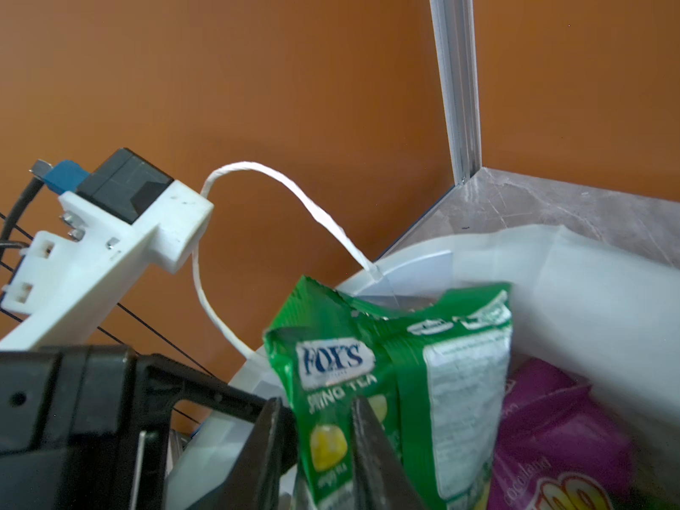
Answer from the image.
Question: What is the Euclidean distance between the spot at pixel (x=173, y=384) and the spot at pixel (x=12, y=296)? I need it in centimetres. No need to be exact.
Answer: approximately 6 cm

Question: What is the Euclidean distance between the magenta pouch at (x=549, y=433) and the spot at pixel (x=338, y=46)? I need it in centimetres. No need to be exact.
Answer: approximately 44 cm

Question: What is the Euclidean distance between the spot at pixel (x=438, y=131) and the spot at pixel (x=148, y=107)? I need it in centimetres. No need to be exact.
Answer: approximately 49 cm

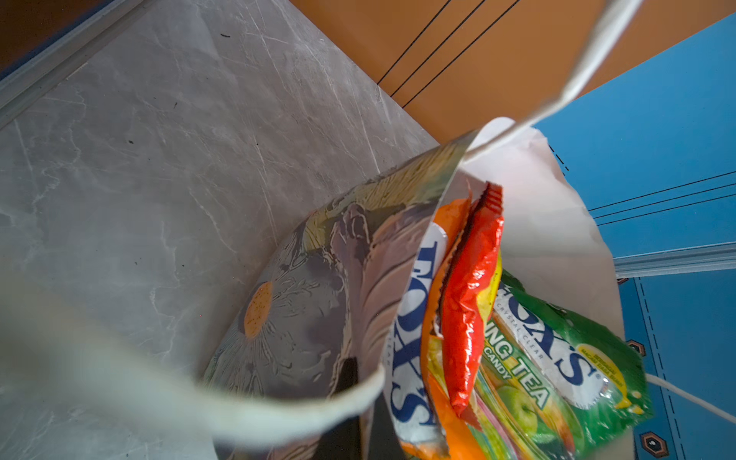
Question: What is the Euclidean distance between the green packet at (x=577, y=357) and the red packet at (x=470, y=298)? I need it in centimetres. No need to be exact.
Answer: approximately 11 cm

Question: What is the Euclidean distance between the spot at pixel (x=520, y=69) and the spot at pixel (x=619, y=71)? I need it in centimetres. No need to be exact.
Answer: approximately 14 cm

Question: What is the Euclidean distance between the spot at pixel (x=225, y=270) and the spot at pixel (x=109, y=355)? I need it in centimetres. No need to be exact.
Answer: approximately 11 cm

